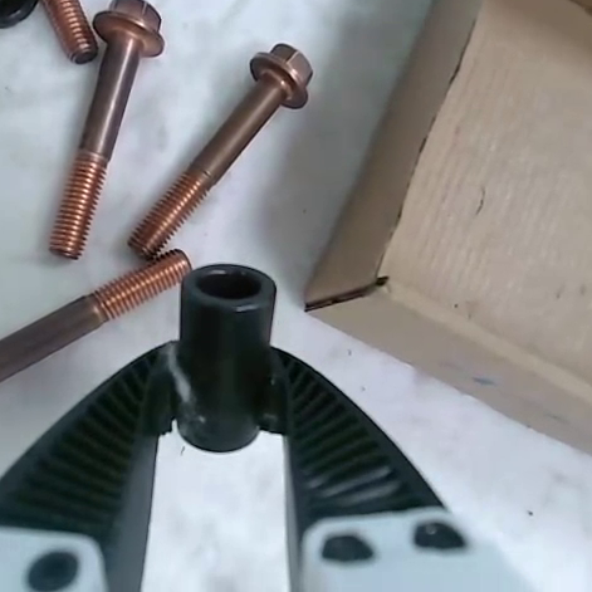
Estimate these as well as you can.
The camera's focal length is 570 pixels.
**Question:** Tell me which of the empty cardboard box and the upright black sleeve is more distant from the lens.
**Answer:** The empty cardboard box.

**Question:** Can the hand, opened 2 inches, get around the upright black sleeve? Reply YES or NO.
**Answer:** YES.

